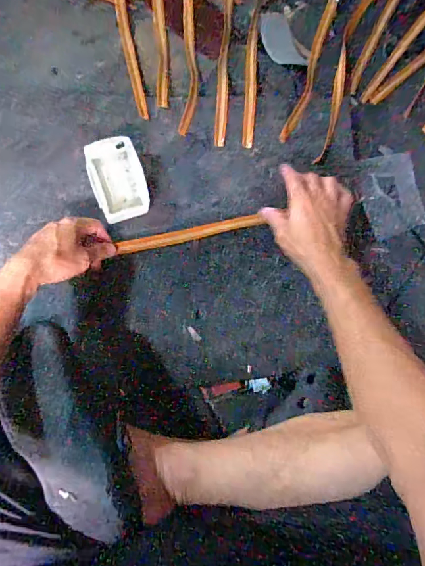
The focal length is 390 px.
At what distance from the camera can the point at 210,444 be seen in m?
0.49

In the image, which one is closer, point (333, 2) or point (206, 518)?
point (206, 518)

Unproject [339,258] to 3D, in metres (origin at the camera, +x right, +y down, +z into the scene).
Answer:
(0.145, -0.028, 0.462)

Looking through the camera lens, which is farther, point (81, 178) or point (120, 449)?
point (81, 178)

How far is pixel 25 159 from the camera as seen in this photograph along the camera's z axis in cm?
53.7

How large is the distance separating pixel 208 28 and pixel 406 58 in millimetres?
342

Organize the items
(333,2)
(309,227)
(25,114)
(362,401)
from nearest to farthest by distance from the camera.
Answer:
1. (362,401)
2. (309,227)
3. (25,114)
4. (333,2)

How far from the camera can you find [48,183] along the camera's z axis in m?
0.54

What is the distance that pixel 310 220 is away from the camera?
18.89 inches

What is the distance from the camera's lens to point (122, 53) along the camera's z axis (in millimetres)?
589

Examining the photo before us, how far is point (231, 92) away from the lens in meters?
0.59

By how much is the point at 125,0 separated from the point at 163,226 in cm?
36.8

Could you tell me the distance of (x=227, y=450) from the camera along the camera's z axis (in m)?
0.49

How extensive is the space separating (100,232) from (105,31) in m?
0.34

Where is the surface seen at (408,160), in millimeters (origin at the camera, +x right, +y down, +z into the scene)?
(318, -201, 658)

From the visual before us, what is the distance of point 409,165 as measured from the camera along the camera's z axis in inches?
25.92

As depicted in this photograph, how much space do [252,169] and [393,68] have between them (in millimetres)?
330

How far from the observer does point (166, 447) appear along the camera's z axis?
1.569 feet

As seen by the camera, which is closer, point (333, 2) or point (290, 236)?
point (290, 236)

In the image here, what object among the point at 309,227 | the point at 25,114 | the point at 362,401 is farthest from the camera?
the point at 25,114

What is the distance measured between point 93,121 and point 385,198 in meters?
0.47

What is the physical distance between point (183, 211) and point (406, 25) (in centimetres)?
50.4

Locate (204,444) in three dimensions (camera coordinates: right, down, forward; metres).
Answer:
(-0.011, 0.202, 0.494)
